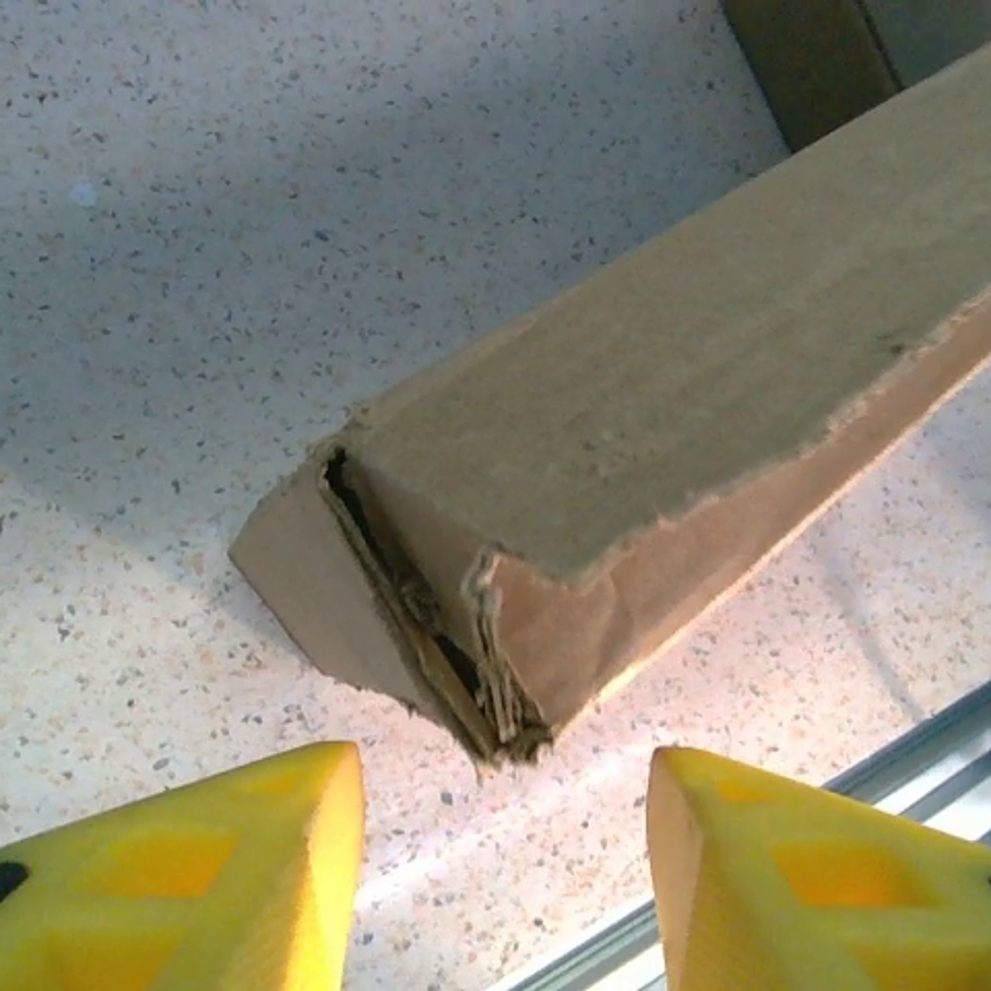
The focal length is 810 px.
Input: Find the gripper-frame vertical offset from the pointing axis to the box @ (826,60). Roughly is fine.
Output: 8 cm up
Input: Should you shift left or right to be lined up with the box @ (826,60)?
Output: right
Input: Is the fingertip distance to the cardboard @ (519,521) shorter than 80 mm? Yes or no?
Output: yes
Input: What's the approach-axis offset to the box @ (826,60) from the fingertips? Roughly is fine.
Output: 30 cm
